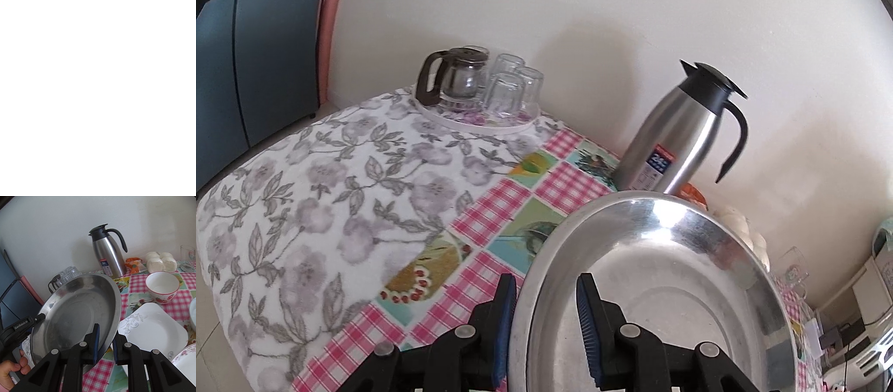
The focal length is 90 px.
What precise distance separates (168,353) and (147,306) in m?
0.143

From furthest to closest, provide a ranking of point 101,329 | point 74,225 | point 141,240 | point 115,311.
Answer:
point 74,225, point 141,240, point 101,329, point 115,311

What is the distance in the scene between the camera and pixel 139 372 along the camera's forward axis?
0.039 meters

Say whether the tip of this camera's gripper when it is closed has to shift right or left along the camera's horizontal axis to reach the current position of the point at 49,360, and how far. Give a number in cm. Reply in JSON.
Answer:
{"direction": "left", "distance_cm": 4.9}

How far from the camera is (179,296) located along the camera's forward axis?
0.223 metres

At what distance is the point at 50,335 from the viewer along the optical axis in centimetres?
18.1

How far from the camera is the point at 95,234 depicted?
0.358 meters

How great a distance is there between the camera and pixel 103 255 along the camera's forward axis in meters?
0.402

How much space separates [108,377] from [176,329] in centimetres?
20.2

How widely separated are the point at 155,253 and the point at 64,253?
630mm

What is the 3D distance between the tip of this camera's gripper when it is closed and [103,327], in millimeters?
11

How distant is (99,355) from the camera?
81 mm

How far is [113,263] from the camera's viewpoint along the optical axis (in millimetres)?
417

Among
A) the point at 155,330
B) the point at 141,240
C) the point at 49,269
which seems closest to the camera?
the point at 155,330

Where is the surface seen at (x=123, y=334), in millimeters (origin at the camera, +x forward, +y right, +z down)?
(221, 68, 107)

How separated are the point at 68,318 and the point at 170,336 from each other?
0.246 metres

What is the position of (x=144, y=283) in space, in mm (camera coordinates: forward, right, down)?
(344, 190, -48)

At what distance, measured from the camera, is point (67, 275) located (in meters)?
0.574

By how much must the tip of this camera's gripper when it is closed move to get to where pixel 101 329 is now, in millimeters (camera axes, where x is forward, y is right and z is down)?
(9, -5, 7)

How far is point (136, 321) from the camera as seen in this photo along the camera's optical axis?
9.16 inches

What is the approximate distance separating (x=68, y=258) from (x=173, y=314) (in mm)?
755

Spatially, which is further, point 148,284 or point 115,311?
point 148,284

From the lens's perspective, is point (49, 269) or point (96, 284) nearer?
point (96, 284)

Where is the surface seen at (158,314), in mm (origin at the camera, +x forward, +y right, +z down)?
(206, 160, 51)

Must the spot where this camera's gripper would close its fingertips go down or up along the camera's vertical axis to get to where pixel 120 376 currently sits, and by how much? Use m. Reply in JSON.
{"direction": "down", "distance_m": 0.141}

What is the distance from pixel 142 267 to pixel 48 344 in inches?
18.01
